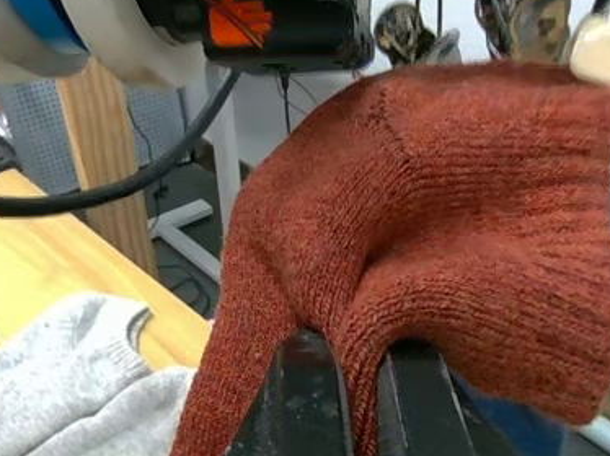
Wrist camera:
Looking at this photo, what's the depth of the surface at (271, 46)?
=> About 12.0 cm.
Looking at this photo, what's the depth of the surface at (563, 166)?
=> About 9.1 cm.
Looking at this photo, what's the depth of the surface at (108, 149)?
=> About 53.8 cm.
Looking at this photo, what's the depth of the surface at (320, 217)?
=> About 10.0 cm.
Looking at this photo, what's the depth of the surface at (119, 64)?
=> About 12.1 cm.
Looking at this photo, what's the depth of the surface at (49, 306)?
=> About 42.0 cm.
